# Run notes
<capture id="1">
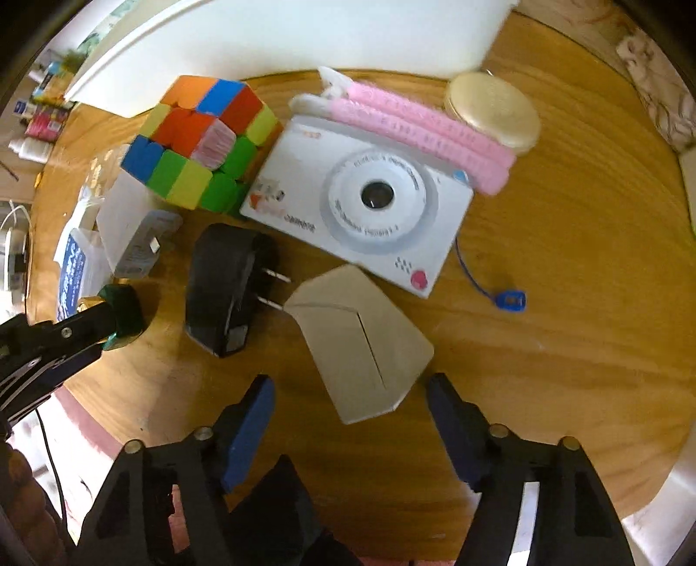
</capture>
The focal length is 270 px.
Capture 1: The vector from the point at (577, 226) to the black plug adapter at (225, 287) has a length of 180 mm.
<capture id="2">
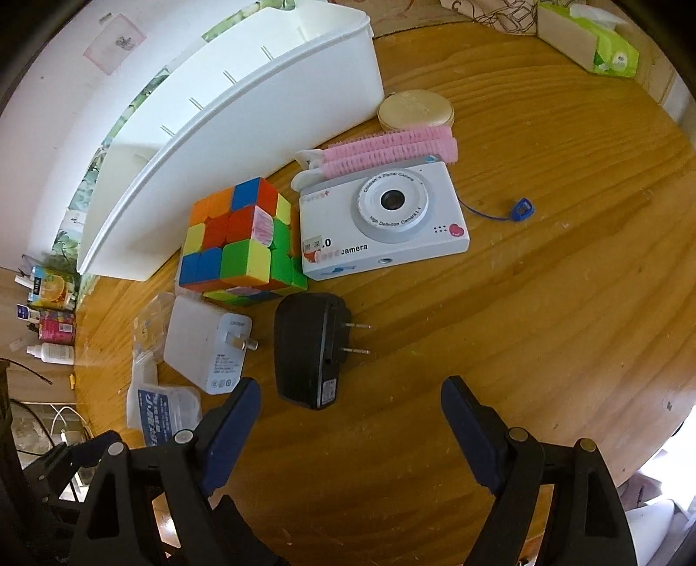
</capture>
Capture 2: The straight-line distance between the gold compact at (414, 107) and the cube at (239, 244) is 145 mm.
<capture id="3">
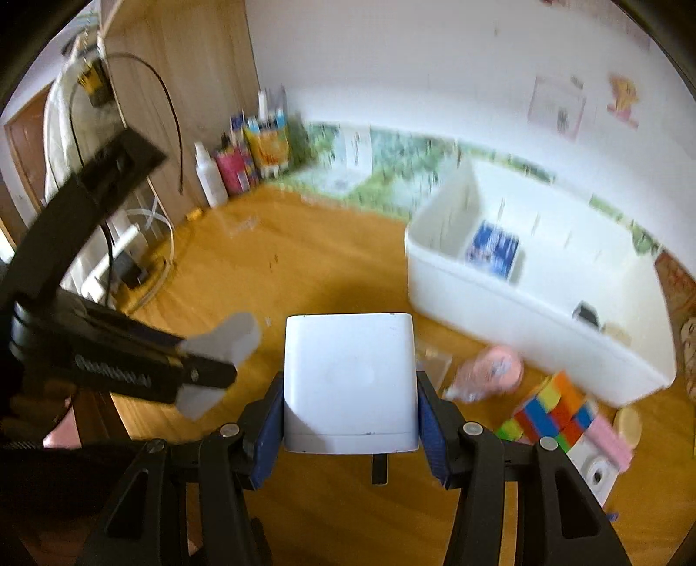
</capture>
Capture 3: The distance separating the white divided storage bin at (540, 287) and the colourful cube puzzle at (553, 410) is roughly 186 mm.
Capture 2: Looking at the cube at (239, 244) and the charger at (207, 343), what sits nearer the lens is the cube.
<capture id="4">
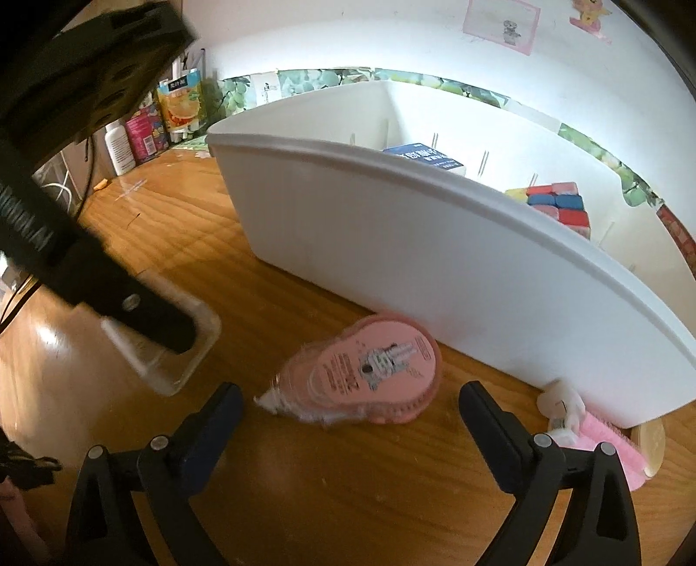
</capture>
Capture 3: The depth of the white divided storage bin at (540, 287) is 275 mm.
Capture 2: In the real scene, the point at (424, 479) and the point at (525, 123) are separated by 248 mm, point to point.
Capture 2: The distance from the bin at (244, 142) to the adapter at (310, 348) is 138 mm.
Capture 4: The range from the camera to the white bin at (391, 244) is 95 mm.
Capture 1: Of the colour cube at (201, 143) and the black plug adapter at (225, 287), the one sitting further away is the black plug adapter.
